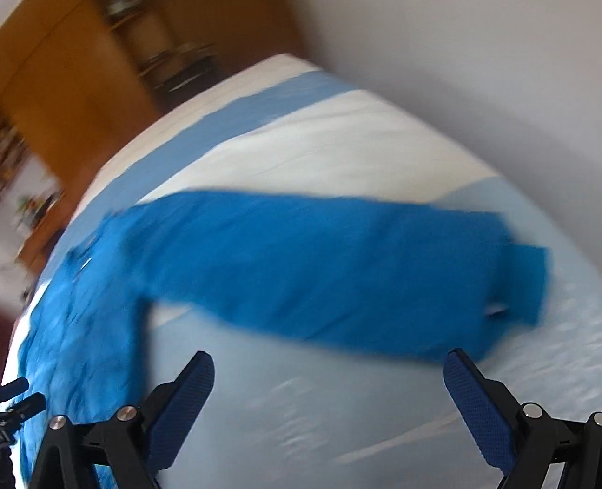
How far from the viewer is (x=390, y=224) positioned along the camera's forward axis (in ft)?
0.670

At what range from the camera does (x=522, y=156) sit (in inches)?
23.51

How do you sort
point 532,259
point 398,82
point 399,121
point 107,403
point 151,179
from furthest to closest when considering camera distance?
point 398,82 → point 151,179 → point 399,121 → point 107,403 → point 532,259

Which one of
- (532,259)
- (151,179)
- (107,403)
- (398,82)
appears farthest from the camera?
(398,82)

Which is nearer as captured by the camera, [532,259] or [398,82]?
[532,259]

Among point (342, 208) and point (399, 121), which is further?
point (399, 121)

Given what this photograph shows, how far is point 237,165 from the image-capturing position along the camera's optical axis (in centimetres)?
37.7

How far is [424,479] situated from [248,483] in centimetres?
11.7

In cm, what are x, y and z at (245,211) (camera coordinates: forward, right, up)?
(28.3, -5.6, 3.4)

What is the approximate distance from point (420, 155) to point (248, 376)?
0.847ft

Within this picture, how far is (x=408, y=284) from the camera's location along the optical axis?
0.170 meters

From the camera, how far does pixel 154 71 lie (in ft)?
5.536

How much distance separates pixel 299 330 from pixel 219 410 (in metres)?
0.092

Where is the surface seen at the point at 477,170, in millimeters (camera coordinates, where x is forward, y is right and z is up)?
(222, 161, 73)

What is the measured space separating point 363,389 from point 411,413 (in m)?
0.035

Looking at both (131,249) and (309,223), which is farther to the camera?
(131,249)

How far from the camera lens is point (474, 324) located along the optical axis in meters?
0.133

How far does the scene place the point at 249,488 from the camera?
0.138 meters

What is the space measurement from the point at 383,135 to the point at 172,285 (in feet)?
0.929

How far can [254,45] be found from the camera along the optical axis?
6.693ft

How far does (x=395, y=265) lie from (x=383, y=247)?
0.058 feet

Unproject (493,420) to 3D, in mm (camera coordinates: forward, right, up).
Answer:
(54, 54, -49)

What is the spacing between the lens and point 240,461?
0.505ft
